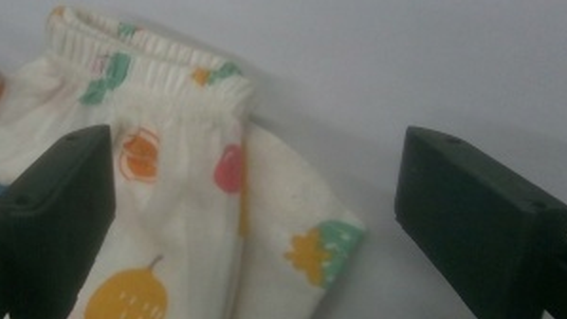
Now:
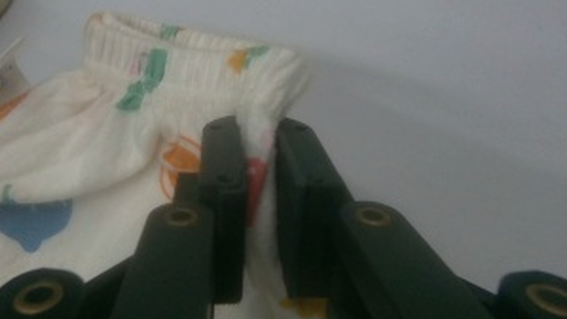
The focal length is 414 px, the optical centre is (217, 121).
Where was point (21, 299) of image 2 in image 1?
on the gripper
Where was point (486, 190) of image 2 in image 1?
[374, 99]
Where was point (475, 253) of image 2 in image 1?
[363, 158]
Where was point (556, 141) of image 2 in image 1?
[437, 44]
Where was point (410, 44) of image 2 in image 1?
out of view
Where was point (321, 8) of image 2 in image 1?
out of view
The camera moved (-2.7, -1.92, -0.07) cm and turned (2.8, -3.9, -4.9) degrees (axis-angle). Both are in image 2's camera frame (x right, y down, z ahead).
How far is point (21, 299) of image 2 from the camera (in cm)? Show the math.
In image 1: it moves with the camera, so can't triangulate
Depth ~ 5.4 cm
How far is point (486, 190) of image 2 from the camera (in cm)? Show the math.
In image 1: (374, 99)
Lens distortion: small
With the camera's turn undone = (374, 99) rotated by (-2.8, 3.9, 4.9) degrees = (407, 134)
Disparity in x = 407 - 486 = -79 px
Pixels from centre = 407 - 217 = 190 px
Depth = (focal length * move right - pixels from centre * move ahead) / disparity = (414 * (-2.7) - 190 * (-0.07)) / (-79) = (-1117.8 - (-13.3)) / (-79) = -1104.5 / (-79) = 14.0 cm
